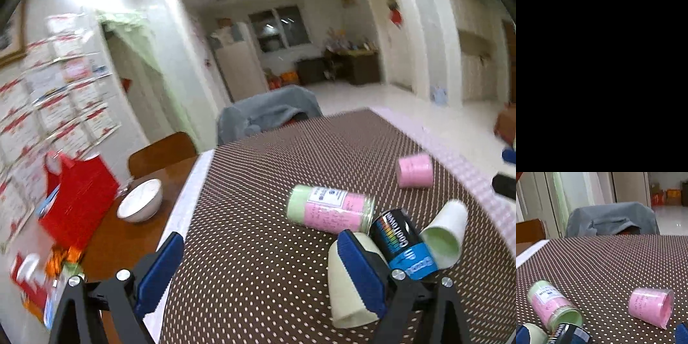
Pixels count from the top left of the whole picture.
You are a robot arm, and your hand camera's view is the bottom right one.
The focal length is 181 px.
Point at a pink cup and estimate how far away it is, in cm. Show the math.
Position in the image: (651, 306)
Edges: (645, 322), (656, 288)
Size in the image = √((656 - 645)² + (322 - 288)²) = 36 px
Real size ≈ 5.9 cm
Distance from the camera = focal length × real size / size in the image = 181 × 5.9 / 36 = 29.7 cm
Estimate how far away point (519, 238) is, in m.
1.02
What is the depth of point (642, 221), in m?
0.88
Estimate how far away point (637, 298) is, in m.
0.30
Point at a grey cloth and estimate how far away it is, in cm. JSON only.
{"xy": [610, 221], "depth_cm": 93.4}
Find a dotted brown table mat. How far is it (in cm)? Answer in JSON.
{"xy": [616, 269], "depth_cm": 49.7}
